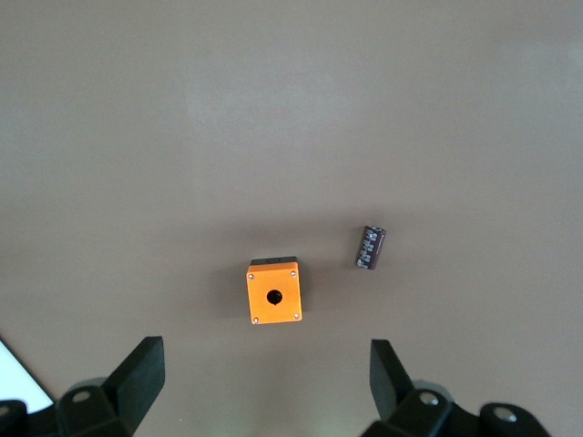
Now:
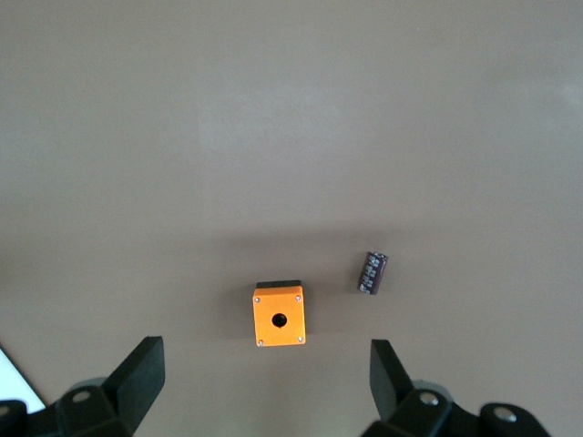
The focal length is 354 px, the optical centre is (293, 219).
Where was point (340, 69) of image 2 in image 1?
[333, 33]
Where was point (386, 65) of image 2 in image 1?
[382, 27]
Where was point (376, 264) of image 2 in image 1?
[374, 238]
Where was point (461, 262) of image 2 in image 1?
[461, 235]
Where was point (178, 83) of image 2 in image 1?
[163, 51]
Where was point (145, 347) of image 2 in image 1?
on the gripper
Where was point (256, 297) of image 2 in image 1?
[250, 273]
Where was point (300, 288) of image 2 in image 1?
[295, 263]
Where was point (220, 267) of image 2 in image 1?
[213, 244]
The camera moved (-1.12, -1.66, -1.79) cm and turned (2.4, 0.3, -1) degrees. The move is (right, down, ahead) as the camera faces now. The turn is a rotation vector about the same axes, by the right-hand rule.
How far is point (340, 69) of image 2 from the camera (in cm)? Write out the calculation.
Same point in image 1: (333, 33)
Lens distortion: small
Without the rotation = (333, 33) rotated by (-2.4, -0.3, 1) degrees = (333, 52)
Disparity in y = 52 - 69 = -17 px
Pixels from centre = 52 - 219 = -167 px
Depth = (focal length * move down - pixels from centre * move ahead) / disparity = (354 * (-1.66) - (-167) * (-1.79)) / (-17) = (-587.64 - 298.93) / (-17) = -886.57 / (-17) = 52.2 cm
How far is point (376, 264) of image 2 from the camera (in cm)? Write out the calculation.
Same point in image 1: (374, 238)
Lens distortion: small
Without the rotation = (374, 238) rotated by (-2.4, -0.3, 1) degrees = (372, 254)
Disparity in y = 254 - 264 = -10 px
Pixels from centre = 254 - 219 = 35 px
Depth = (focal length * move down - pixels from centre * move ahead) / disparity = (354 * (-1.66) - 35 * (-1.79)) / (-10) = (-587.64 - (-62.65)) / (-10) = -524.99 / (-10) = 52.5 cm
